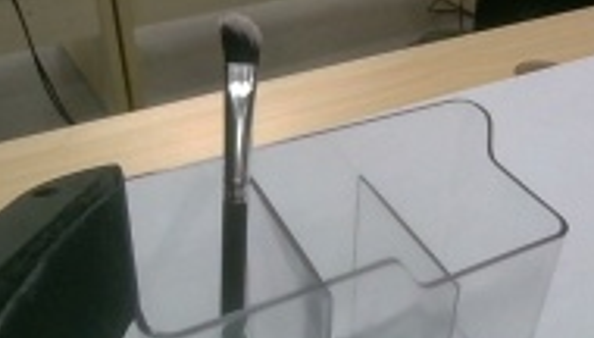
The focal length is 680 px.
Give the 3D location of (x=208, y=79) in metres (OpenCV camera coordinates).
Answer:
(-0.222, -0.228, 1.764)

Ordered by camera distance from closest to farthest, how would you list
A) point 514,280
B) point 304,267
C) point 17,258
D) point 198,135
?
point 17,258 → point 304,267 → point 514,280 → point 198,135

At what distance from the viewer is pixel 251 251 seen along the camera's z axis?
0.204 m

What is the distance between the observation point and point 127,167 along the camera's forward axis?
0.408 m

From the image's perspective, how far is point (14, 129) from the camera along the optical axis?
160.7 cm

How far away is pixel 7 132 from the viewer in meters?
1.602

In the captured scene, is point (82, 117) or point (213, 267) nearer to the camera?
point (213, 267)

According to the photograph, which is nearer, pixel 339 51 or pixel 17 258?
pixel 17 258

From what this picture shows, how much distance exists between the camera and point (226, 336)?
16.0 centimetres

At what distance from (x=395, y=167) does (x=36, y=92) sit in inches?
64.95

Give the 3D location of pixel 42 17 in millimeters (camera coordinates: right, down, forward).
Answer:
(-500, -302, 1400)

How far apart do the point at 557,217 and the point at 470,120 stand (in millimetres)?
48

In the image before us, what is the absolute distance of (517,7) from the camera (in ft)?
4.912

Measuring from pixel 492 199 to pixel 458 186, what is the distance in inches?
0.64

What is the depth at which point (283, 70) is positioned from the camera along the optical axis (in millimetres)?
1857

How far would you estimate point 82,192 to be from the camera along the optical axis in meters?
0.083

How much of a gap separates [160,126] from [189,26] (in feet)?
5.043
